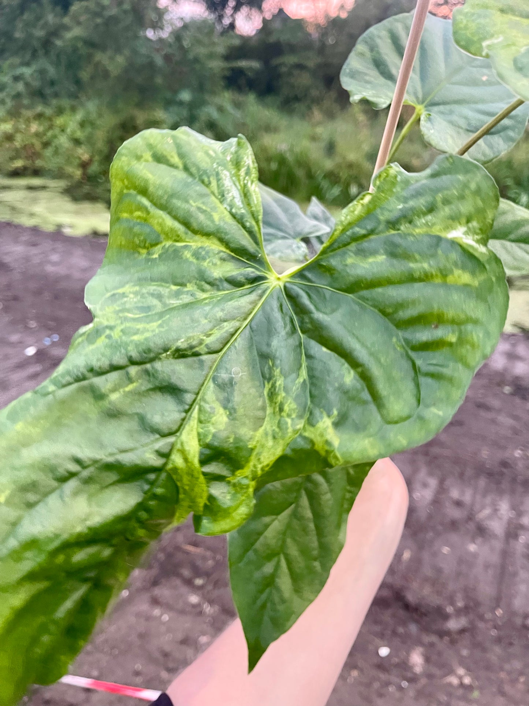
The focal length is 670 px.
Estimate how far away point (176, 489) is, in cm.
69.6
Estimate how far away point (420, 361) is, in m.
0.709
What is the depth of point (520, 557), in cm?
184.8
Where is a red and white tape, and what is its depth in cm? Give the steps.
Position in the image: (111, 687)
Edge pixels: (59, 679), (158, 696)
Apparent span = sqrt((158 - 59)**2 + (696 - 679)**2) = 100 px
True span ~ 20.0 cm
Distance = focal length * true span / apparent span = 670 * 20.0 / 100 = 134.0 cm
